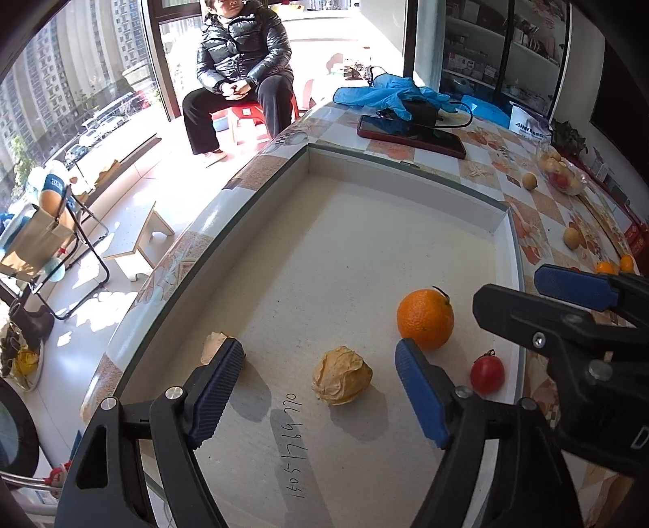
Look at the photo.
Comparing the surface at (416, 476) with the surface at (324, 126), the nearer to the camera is the surface at (416, 476).
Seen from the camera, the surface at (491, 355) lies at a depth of 12.4 cm.
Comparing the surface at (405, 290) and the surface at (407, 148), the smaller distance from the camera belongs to the surface at (405, 290).
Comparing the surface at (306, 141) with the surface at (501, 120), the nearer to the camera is the surface at (306, 141).
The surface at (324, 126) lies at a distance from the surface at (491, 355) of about 34.6 cm.
